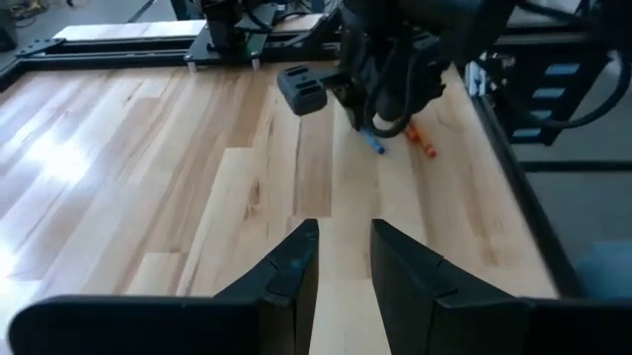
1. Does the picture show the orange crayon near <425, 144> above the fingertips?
Yes.
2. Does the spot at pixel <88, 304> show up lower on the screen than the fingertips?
Yes.
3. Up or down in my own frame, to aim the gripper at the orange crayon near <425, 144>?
The gripper should go down.
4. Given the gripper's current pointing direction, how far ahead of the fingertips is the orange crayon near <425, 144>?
I'd say 267 mm.
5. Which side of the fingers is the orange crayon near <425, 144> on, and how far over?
113 mm right.
